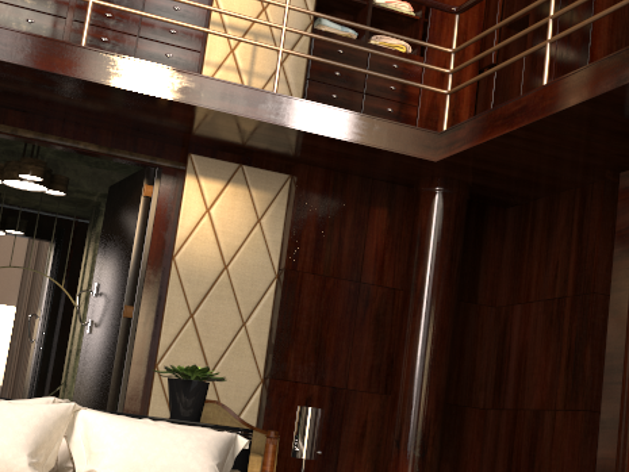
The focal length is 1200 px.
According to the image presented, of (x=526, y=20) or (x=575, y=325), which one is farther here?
(x=526, y=20)

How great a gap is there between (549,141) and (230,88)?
1.60m

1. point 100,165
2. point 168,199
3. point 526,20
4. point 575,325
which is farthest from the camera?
point 100,165

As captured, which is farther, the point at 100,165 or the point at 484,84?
the point at 100,165

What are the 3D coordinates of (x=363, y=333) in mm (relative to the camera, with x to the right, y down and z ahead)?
(278, 552, 6808)

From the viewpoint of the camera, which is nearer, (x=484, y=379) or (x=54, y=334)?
(x=484, y=379)

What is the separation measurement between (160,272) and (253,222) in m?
0.58

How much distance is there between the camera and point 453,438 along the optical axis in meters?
6.92

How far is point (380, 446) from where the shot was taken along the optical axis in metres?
6.75

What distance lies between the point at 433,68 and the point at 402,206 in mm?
904

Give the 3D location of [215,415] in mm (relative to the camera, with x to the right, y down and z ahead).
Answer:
(-518, 951, 6413)

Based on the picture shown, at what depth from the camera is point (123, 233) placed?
272 inches

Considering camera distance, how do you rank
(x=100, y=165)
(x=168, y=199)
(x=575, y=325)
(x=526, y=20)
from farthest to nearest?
(x=100, y=165), (x=526, y=20), (x=168, y=199), (x=575, y=325)

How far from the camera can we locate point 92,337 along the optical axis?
708 cm

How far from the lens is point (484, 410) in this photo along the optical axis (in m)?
7.02

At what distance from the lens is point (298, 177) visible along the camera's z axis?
22.3 ft

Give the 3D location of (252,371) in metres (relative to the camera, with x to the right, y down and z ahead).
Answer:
(-0.34, 0.74, 6.65)

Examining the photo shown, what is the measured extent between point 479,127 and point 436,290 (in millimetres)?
1059

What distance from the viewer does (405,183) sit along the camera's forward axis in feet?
22.8

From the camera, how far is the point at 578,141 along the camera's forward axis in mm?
5641

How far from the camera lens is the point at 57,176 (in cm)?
732

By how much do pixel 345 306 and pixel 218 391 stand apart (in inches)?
33.6

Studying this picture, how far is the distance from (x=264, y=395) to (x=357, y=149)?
4.74 feet
